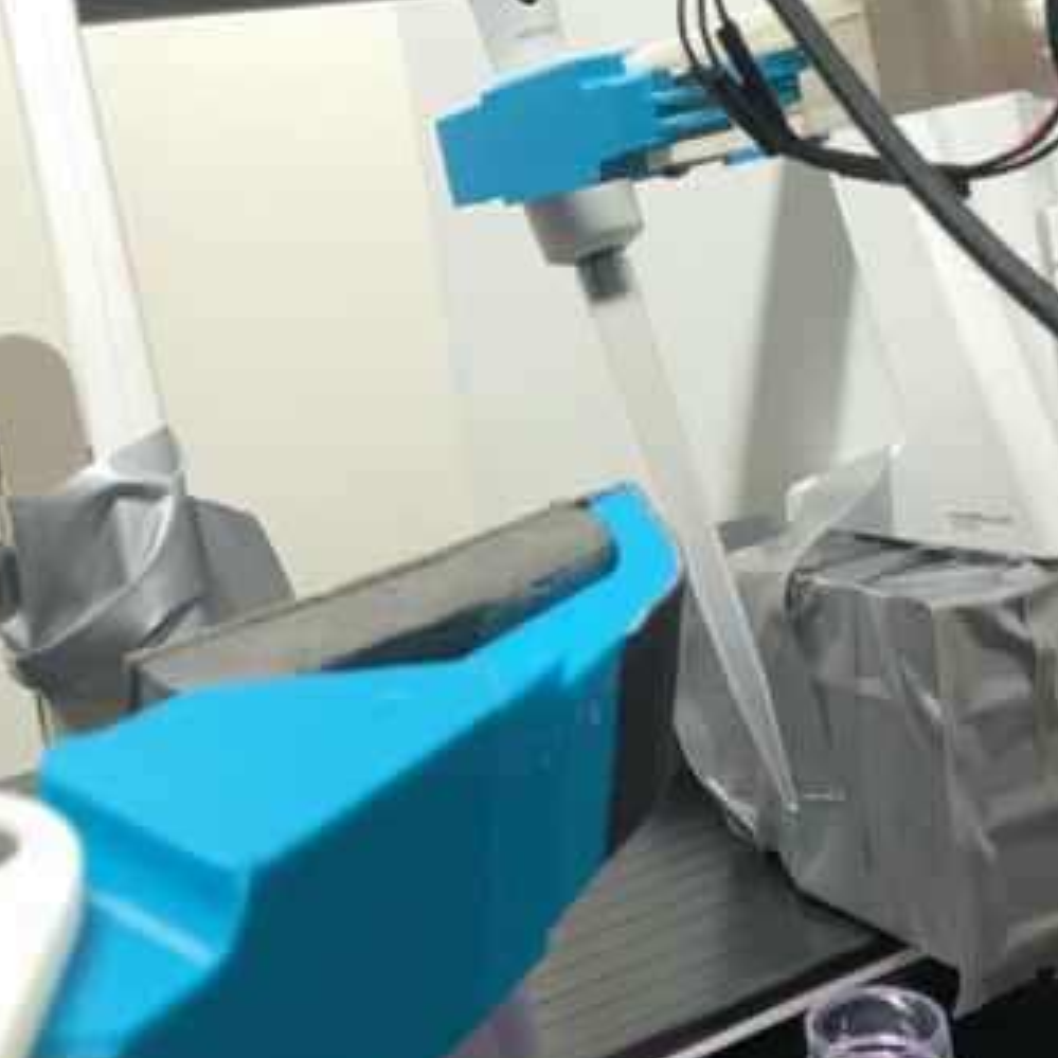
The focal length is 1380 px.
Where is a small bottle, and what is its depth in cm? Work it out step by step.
Pixel: (878, 1043)
Edge pixels: (808, 1046), (948, 1046)
Apparent span = 948 − 808 = 140 px
True span ≈ 3.4 cm
Distance = focal length × true span ÷ apparent span = 1380 × 3.4 ÷ 140 = 33.5 cm
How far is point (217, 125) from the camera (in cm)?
73.1
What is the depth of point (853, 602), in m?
0.46
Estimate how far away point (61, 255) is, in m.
0.38
